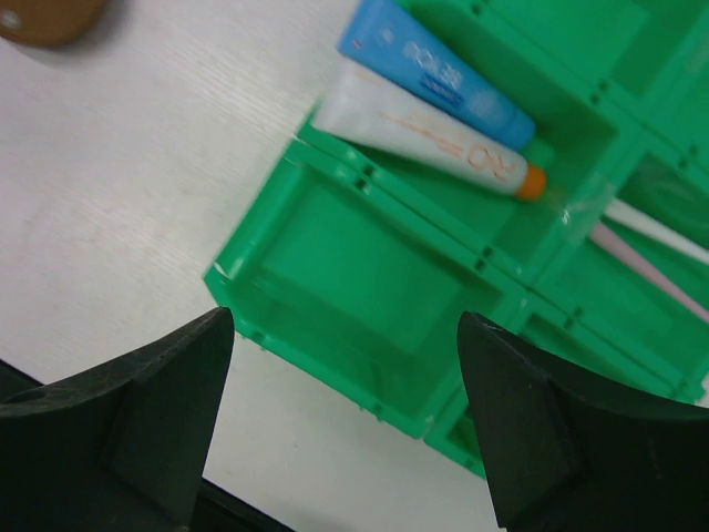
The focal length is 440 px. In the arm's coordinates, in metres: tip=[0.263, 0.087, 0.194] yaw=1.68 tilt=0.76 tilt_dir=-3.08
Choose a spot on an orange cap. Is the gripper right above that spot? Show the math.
Orange cap: at (533, 185)
Spot straight below the gripper: (336, 261)
Gap right in the image ≈ 0.141 m
Gap up in the image ≈ 0.057 m
Image right, in the arm's axes = (cos(yaw), sin(yaw)) = (cos(1.68), sin(1.68)) = (-0.109, 0.994)
Image up, in the arm's axes = (-sin(yaw), cos(yaw)) = (-0.994, -0.109)
Move = gap right · image right + gap up · image up = 0.141 · (-0.109, 0.994) + 0.057 · (-0.994, -0.109) = (-0.072, 0.134) m
Goal = tip + move = (0.263, 0.087) + (-0.072, 0.134) = (0.191, 0.221) m
Distance to move = √((-0.072)² + 0.134²) = 0.152 m
Lined up (within 0.02 m)? 0.152 ≥ 0.02, so no
